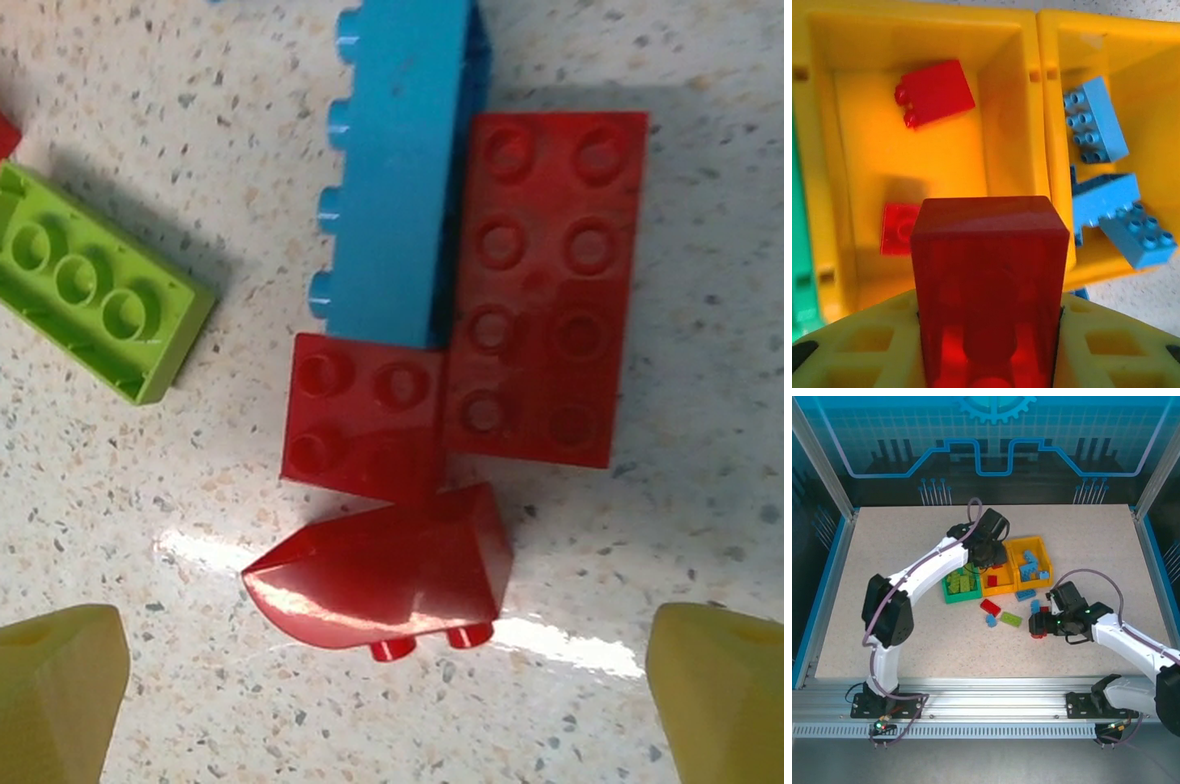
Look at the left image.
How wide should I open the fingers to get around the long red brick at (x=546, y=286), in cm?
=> 3.0
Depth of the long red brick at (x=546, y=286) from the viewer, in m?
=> 0.116
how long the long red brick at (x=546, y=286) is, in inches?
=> 2.5
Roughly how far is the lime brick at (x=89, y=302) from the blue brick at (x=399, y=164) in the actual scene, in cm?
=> 8.7
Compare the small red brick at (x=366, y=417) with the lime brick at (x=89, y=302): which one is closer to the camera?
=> small red brick
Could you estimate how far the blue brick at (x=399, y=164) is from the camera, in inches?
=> 4.4
